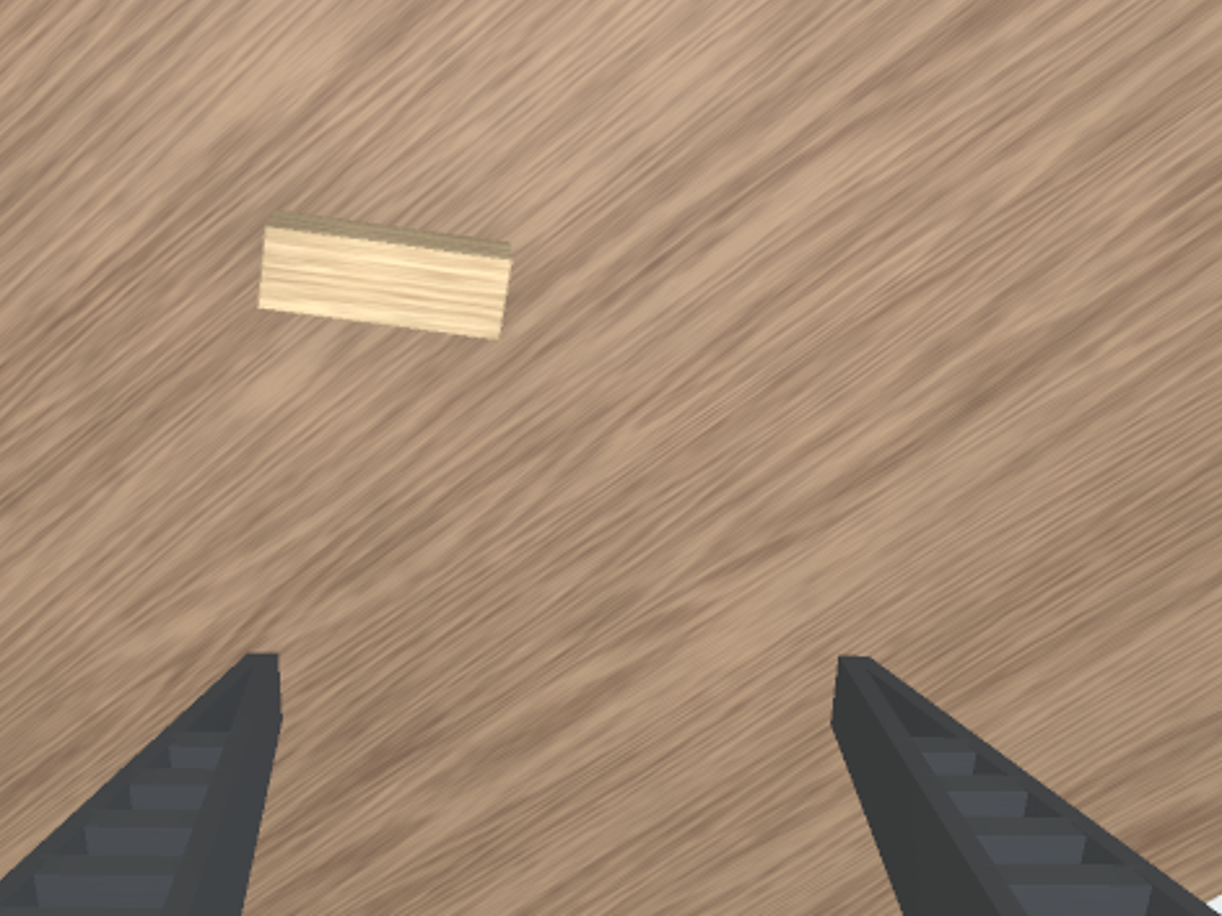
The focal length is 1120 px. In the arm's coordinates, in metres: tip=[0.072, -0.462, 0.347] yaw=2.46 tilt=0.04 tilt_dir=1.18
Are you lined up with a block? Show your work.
Block: pixel (385, 273)
Spot straight below the gripper: (493, 151)
Gap right in the image ≈ -0.040 m
Gap up in the image ≈ -0.041 m
Image right, in the arm's axes = (cos(yaw), sin(yaw)) = (cos(2.46), sin(2.46)) = (-0.777, 0.630)
Image up, in the arm's axes = (-sin(yaw), cos(yaw)) = (-0.630, -0.777)
Move = gap right × image right + gap up × image up = -0.040 × (-0.777, 0.630) + (-0.041) × (-0.630, -0.777) = (0.057, 0.007) m
Goal = tip + move = (0.072, -0.462) + (0.057, 0.007) = (0.129, -0.455) m
Length of the move = √(0.057² + 0.007²) = 0.057 m
Lined up (within 0.02 m)? 0.057 ≥ 0.02, so no
